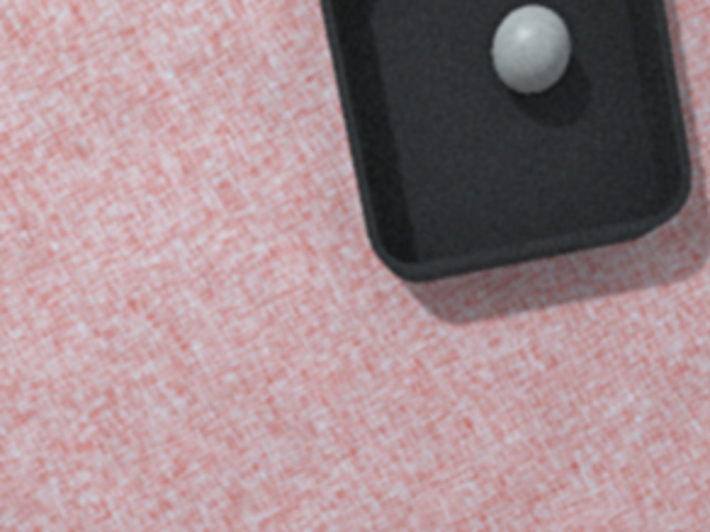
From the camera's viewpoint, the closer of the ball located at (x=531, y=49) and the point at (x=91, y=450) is the ball located at (x=531, y=49).
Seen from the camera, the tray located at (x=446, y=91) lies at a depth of 18.4 in.
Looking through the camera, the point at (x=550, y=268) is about 17.4 in away.
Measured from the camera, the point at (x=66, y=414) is 19.0 in away.
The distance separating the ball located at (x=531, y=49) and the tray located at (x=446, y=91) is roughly 2.7 in.
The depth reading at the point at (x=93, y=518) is 18.5 in.
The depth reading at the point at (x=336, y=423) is 17.7 in.
